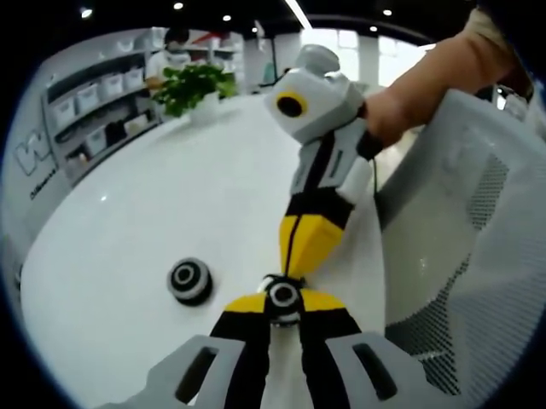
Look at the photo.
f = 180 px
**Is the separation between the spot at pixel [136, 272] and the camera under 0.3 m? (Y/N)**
Y

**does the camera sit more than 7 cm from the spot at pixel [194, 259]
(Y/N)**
Y

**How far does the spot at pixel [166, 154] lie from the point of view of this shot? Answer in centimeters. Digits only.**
42.7

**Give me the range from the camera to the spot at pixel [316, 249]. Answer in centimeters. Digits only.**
11.3

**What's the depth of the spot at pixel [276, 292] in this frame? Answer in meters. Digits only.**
0.120

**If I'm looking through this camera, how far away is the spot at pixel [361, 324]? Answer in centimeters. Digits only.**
11.2

